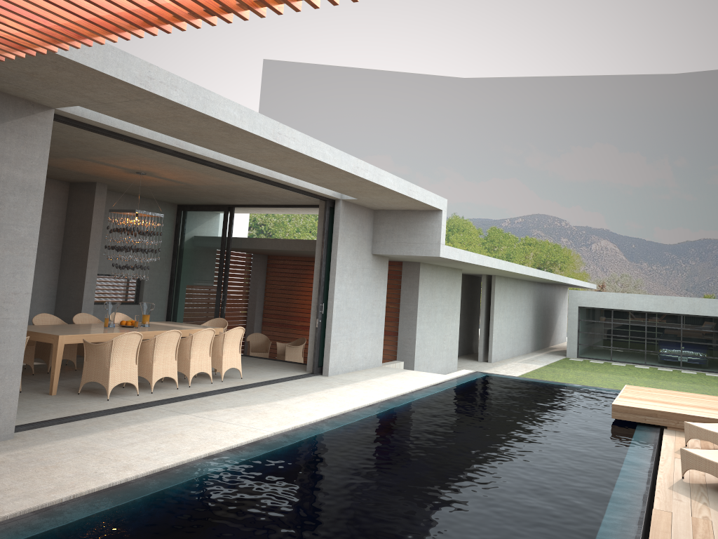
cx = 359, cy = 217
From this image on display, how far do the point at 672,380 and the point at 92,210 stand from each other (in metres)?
18.2

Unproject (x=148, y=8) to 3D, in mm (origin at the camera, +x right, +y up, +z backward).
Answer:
(-1121, 1113, -3297)

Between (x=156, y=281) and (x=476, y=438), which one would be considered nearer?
(x=476, y=438)

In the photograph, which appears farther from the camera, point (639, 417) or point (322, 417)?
point (639, 417)

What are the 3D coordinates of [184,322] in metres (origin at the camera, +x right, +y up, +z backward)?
(-3.95, -2.38, -14.03)

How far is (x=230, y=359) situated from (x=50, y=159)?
4.17 m

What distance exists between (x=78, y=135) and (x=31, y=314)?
17.4ft

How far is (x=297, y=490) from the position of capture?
201 inches

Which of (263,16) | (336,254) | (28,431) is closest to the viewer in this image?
(263,16)

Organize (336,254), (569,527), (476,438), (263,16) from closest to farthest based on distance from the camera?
1. (263,16)
2. (569,527)
3. (476,438)
4. (336,254)

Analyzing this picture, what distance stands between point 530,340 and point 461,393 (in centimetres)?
1703

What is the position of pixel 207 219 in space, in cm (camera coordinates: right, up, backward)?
(-346, -4, -1411)

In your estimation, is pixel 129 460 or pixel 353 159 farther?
pixel 353 159

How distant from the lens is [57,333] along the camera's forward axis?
8.18 meters

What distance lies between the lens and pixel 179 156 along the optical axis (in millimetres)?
8262

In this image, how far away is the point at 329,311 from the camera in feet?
37.6

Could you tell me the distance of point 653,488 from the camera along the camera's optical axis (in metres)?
6.54

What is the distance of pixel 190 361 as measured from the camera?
921cm

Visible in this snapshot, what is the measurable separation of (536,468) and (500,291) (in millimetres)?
16066

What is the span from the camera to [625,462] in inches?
265

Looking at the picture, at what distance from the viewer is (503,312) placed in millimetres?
22351

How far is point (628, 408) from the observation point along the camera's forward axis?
8.88 metres

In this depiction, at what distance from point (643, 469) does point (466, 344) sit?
17.1 meters
